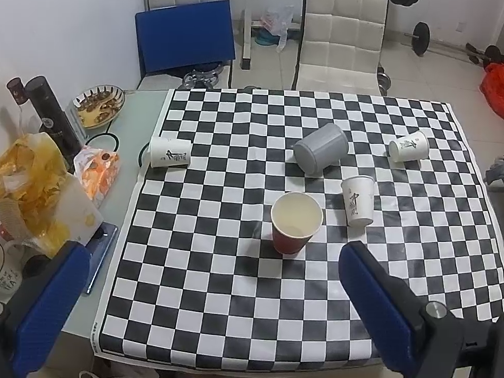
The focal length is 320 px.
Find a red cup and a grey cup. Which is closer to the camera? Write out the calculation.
Red cup: pixel (297, 216), depth ≈ 50.9 cm
Grey cup: pixel (322, 147), depth ≈ 64.4 cm
Compare the depths: 50.9 < 64.4
Closer: red cup
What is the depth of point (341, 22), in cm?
129.3
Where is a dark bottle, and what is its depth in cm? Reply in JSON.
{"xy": [57, 124], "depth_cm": 63.9}
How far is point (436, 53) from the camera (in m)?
2.31
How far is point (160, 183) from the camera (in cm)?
70.4
